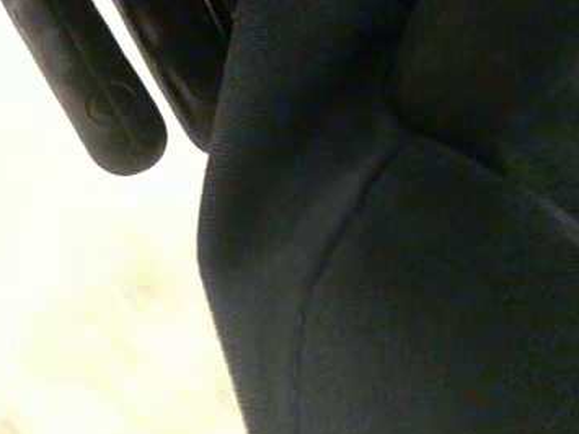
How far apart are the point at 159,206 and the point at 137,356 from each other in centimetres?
15.6

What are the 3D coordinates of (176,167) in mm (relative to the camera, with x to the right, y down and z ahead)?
(-120, -54, 686)

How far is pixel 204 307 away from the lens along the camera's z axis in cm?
68.6

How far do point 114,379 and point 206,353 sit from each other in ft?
0.314

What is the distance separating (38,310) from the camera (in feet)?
2.183

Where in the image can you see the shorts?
[506, 253]

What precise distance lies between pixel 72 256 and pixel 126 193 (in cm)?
8.5

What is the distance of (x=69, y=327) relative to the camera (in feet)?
2.194

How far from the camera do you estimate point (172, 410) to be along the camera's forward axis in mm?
679

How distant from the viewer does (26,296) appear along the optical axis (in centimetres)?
66.5

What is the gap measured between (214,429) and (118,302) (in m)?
0.165

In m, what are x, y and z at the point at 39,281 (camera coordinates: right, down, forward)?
(-0.256, 0.065, 0.666)

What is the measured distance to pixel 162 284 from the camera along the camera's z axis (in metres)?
0.681

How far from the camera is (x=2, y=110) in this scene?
0.664 meters

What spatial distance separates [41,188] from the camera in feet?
2.193
